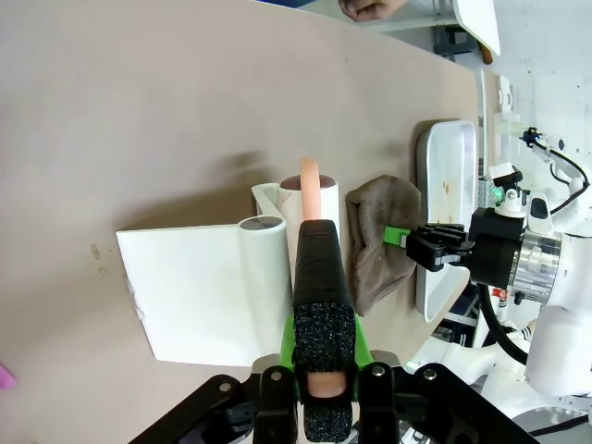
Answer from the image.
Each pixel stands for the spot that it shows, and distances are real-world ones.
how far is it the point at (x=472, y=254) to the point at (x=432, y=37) Roughly 313 centimeters
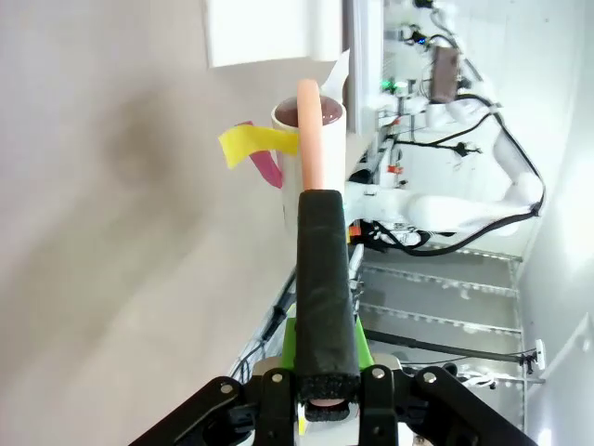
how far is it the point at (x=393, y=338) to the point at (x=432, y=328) Roughly 293 centimeters
